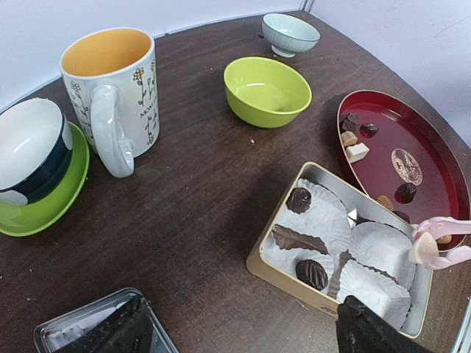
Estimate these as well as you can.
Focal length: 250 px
Would a small rightward shift of the gripper, as seen by the wrist camera, take it toward or away from the flowered mug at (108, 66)?
1: away from 2: toward
Answer:
1
Ignoring the half of the frame that the flowered mug is missing from, which half remains to look at, right or left?
1: left 2: right
Answer:
1
